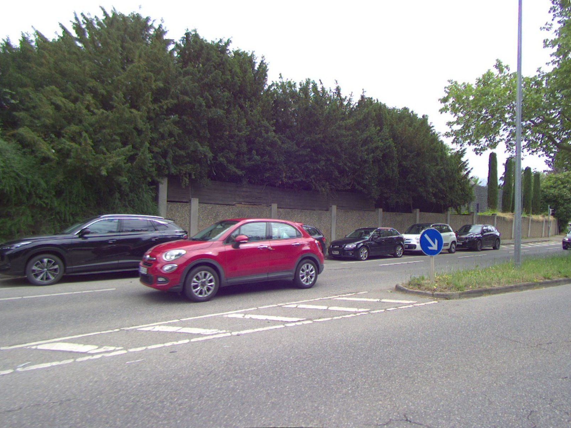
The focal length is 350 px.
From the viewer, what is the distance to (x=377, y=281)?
864 centimetres

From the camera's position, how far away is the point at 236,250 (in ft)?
23.1

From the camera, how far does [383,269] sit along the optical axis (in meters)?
11.0

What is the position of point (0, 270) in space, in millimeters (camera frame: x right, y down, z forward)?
(-7568, 1437, 9339)

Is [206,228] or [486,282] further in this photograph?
[206,228]

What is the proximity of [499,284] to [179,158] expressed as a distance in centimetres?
1164

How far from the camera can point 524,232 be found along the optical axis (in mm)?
35992

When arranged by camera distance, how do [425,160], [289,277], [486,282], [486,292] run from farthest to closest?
1. [425,160]
2. [289,277]
3. [486,282]
4. [486,292]

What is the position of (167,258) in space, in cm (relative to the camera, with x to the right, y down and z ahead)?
(-334, 122, 995)

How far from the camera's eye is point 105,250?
29.4 feet

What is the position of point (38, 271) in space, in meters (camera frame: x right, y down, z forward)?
(-5.77, 1.28, 8.20)

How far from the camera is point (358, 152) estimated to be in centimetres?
1882

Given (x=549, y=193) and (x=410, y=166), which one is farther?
(x=549, y=193)

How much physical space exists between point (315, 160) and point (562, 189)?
41.5m

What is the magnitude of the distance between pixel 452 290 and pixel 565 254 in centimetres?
927

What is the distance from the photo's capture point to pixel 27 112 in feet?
38.3

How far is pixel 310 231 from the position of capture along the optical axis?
850 centimetres

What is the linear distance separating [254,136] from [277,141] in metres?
1.17

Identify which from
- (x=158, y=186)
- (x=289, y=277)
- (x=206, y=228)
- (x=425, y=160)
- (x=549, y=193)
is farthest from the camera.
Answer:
(x=549, y=193)

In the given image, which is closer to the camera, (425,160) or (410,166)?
(410,166)

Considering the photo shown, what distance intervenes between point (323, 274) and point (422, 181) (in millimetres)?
18139

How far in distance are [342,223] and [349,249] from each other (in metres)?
4.94

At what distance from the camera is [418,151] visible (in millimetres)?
23675
